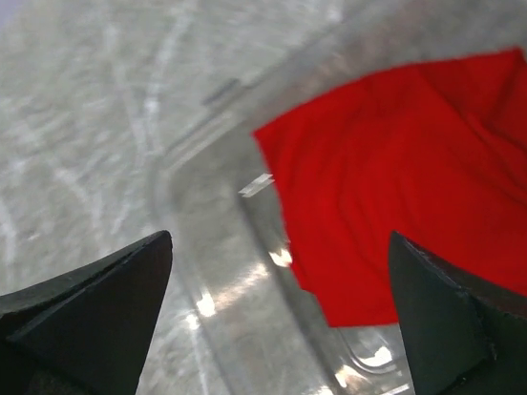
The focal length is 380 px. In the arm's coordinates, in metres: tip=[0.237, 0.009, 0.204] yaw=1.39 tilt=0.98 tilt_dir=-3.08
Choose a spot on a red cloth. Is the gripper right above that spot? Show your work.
Red cloth: pixel (443, 153)
Spot straight below the gripper: (357, 232)
Gap right in the image ~ 0.069 m
Gap up in the image ~ 0.063 m
Image right, in the arm's axes = (cos(yaw), sin(yaw)) = (cos(1.39), sin(1.39)) = (0.180, 0.984)
Image up, in the arm's axes = (-sin(yaw), cos(yaw)) = (-0.984, 0.180)
Move = gap right * image right + gap up * image up = 0.069 * (0.180, 0.984) + 0.063 * (-0.984, 0.180) = (-0.050, 0.079) m
Goal = tip + move = (0.237, 0.009) + (-0.050, 0.079) = (0.187, 0.088) m
Distance to move = sqrt((-0.050)**2 + 0.079**2) = 0.093 m
Lined up (within 0.02 m)? 0.093 >= 0.02, so no
